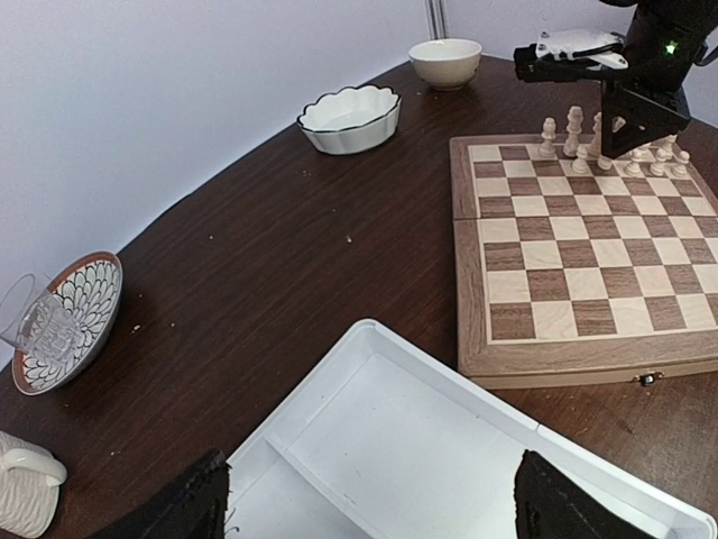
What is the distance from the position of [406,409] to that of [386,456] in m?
0.035

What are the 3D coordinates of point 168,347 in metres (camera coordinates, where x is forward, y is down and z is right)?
(0.330, 0.065, -0.197)

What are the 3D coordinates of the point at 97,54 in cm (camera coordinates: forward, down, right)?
(34.1, -29.4, -35.5)

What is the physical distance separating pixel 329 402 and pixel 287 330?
82mm

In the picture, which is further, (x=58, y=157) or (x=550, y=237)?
(x=58, y=157)

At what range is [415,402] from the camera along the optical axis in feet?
0.811

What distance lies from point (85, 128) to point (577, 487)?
0.583 meters

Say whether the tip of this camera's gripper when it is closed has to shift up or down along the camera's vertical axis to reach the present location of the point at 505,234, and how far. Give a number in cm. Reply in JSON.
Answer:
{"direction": "up", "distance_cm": 9.1}

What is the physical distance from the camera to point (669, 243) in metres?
0.252

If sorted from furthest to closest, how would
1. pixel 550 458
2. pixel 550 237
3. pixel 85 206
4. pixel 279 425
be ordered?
pixel 85 206, pixel 550 237, pixel 279 425, pixel 550 458

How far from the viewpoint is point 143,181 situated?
1.540ft

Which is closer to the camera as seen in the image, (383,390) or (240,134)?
(383,390)

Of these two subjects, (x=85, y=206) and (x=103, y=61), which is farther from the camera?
(x=85, y=206)

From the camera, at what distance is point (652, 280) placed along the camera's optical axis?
0.237 m

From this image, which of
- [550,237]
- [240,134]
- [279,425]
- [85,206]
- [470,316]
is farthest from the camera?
[240,134]

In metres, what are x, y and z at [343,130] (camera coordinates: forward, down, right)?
(0.425, -0.178, -0.031)

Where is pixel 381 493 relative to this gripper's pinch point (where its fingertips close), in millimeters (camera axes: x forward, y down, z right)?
(119, 81, 7)

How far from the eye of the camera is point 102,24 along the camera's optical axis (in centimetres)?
32.4

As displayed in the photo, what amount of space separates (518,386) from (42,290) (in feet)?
1.581

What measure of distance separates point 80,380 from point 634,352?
1.712 ft

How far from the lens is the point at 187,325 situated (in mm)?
343

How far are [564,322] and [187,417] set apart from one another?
11.93 inches

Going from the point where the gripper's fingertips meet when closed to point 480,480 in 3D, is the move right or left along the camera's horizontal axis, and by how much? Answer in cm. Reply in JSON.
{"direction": "right", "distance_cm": 6.8}

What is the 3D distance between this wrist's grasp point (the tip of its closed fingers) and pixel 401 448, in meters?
0.148

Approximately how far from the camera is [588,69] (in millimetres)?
228

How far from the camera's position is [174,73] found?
430mm

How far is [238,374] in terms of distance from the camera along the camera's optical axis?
0.969 ft
